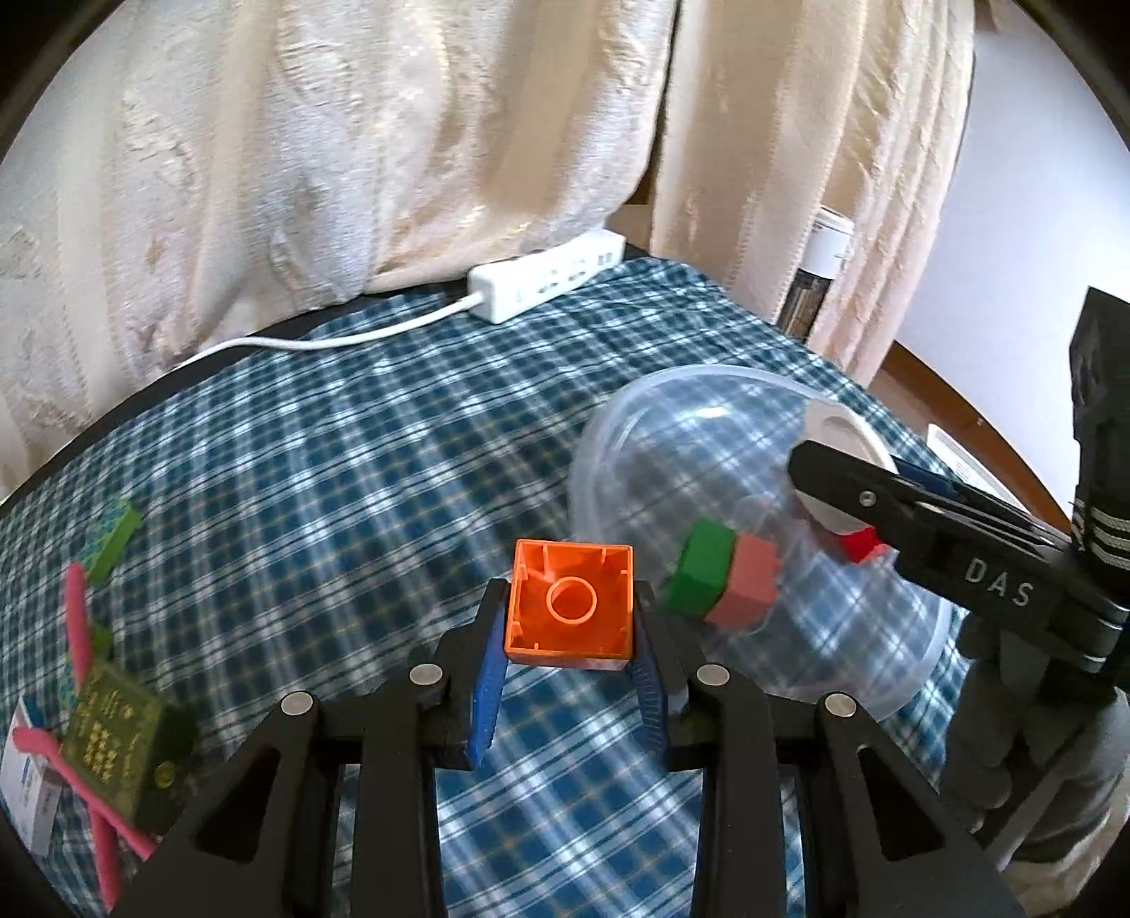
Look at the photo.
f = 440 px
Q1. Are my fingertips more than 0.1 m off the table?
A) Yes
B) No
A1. B

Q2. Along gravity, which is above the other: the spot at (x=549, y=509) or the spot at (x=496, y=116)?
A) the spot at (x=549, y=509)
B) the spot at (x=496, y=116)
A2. B

